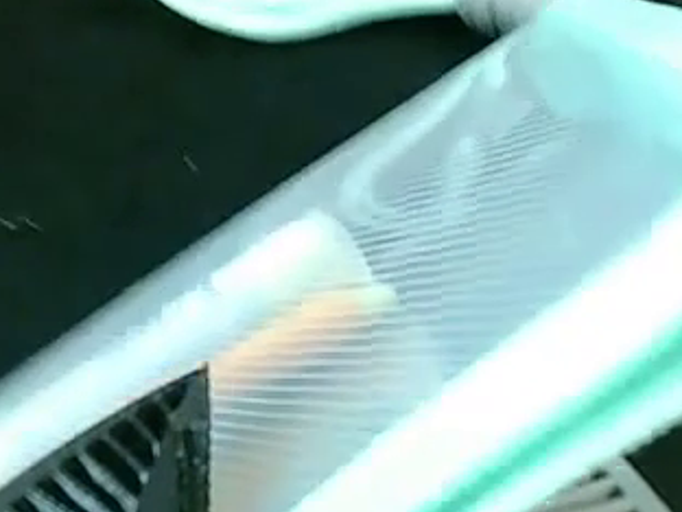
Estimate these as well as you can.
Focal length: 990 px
**Question:** Is the point at (73,467) nearer to the point the photo was taken from than the point at (40,278)?
A: No
B: Yes
**Answer:** B: Yes

**Question:** If you measured straight from the point at (71,335) to the point at (9,298) with a ruler, what would you get? Measure in cm.
**Answer:** 2.0 cm.

**Question:** Work out how far the point at (130,272) is from the camera's viewpoint.
A: 24.4 cm
B: 15.4 cm
C: 61.1 cm
D: 38.6 cm
**Answer:** A: 24.4 cm

**Question:** Report the depth value at the point at (71,335).
A: 7.4 cm
B: 13.4 cm
C: 24.1 cm
**Answer:** C: 24.1 cm

**Question:** distance from the point at (73,467) to the point at (40,278)?
A: 14.6 cm
B: 7.0 cm
C: 30.4 cm
**Answer:** A: 14.6 cm

**Question:** Which is closer to the camera if you compare the point at (162,508) and the point at (234,152)?
A: the point at (162,508)
B: the point at (234,152)
**Answer:** A: the point at (162,508)

**Question:** How far are the point at (162,508) and the point at (234,152) from each other?
A: 7.5 cm
B: 26.7 cm
C: 14.1 cm
**Answer:** C: 14.1 cm

**Question:** How far away does the point at (9,298) sit from the point where this was shot?
A: 17.1 cm
B: 35.6 cm
C: 24.7 cm
D: 11.9 cm
**Answer:** C: 24.7 cm

